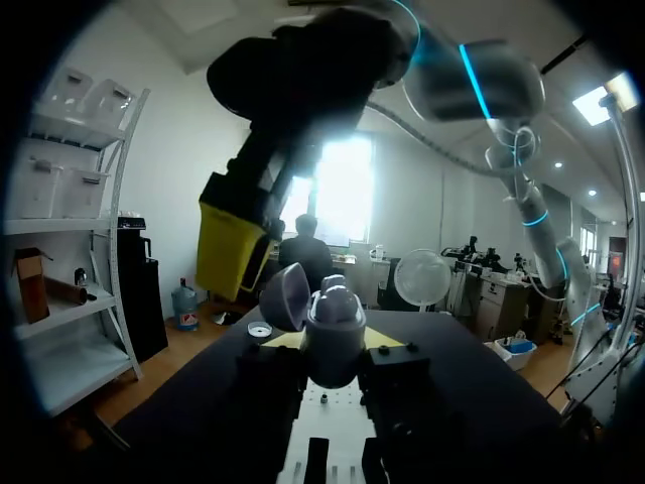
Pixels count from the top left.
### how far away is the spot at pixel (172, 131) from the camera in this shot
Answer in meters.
1.38

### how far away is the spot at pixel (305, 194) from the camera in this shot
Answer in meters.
2.87

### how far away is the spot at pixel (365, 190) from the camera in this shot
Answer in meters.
2.77

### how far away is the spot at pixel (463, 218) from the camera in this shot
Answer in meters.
2.58

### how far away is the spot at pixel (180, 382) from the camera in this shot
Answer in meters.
0.22

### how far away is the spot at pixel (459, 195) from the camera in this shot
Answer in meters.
2.57

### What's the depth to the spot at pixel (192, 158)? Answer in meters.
1.78

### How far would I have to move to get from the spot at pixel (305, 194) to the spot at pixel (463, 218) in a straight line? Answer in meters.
2.26

